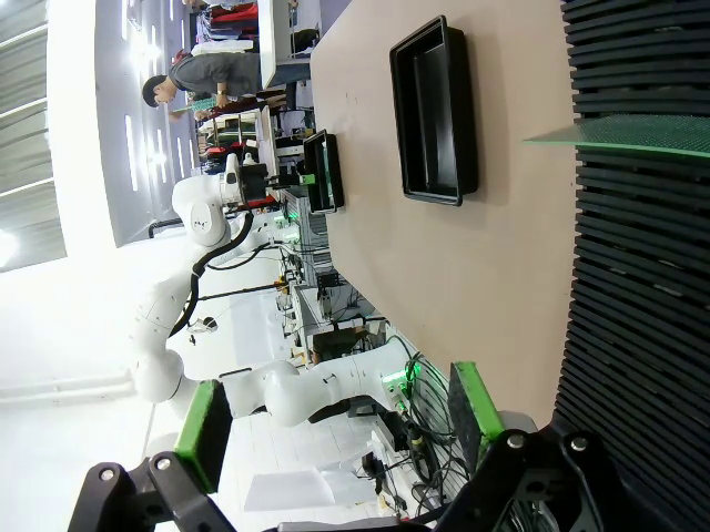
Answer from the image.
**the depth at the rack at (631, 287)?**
The rack at (631, 287) has a depth from the camera of 8.1 inches.

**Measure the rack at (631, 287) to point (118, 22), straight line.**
The Euclidean distance from the rack at (631, 287) to point (118, 22) measures 219.5 inches.

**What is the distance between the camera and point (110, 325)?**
The range from the camera to point (110, 325) is 154.9 inches.

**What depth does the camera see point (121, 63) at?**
The picture puts point (121, 63) at a depth of 154.7 inches.

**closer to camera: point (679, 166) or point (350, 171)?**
Between point (679, 166) and point (350, 171), the one more in the foreground is point (679, 166).

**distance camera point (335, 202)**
In camera coordinates, point (335, 202) has a depth of 35.2 inches.

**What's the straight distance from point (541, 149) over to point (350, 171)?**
The real-world distance between point (541, 149) and point (350, 171) is approximately 21.8 inches.

